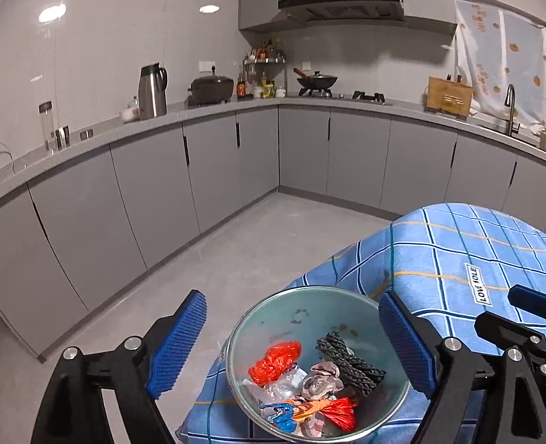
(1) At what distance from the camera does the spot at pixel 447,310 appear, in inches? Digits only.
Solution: 9.8
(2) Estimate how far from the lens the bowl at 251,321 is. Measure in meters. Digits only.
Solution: 0.308
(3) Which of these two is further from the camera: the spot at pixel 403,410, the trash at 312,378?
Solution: trash at 312,378
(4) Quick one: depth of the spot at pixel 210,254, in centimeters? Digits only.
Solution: 139.3
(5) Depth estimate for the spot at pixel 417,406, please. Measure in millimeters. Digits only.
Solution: 184
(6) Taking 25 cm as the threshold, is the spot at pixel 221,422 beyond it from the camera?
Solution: Yes.
